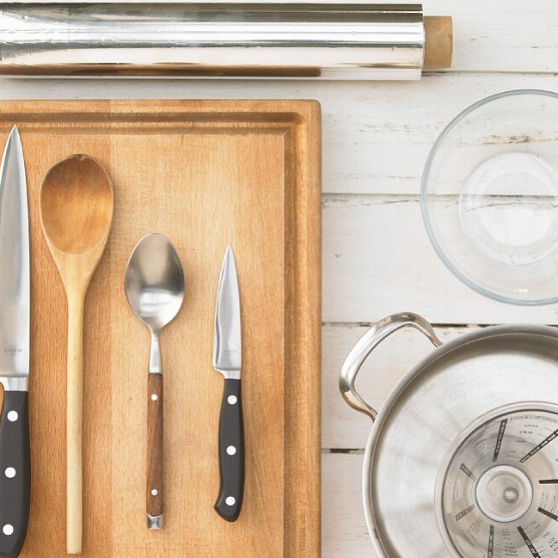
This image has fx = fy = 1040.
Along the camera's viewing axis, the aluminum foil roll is 71.3 centimetres out.
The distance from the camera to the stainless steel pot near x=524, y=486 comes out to 69.8 centimetres.
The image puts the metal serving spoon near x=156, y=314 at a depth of 72.0 centimetres.
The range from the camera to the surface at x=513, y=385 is 68.7 centimetres.
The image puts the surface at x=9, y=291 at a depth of 72.1 centimetres.
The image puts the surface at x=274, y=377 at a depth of 72.6 centimetres.
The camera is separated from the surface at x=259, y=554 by 72.6 centimetres.
